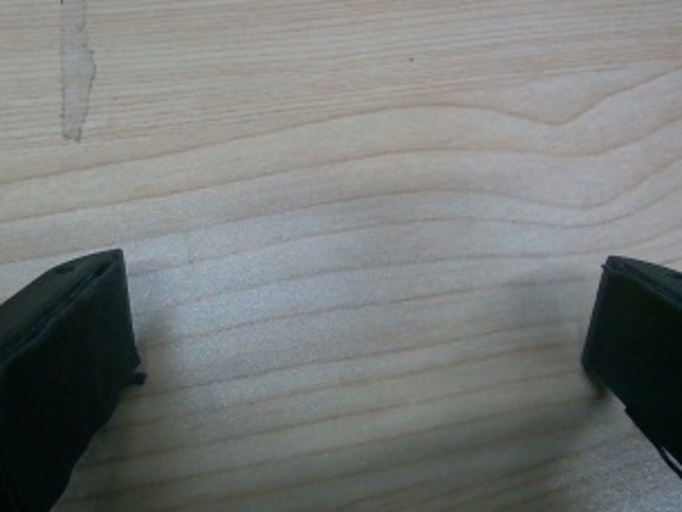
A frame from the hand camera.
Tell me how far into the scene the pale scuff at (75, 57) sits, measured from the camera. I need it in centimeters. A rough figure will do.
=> 12 centimeters.
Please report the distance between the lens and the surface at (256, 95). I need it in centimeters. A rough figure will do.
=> 12 centimeters.
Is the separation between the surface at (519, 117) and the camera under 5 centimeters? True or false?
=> False.
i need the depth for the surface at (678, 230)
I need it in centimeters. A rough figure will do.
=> 11 centimeters.
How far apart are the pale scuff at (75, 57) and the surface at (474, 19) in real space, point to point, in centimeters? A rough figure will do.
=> 10 centimeters.
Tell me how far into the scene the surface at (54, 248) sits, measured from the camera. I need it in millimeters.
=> 98 millimeters.
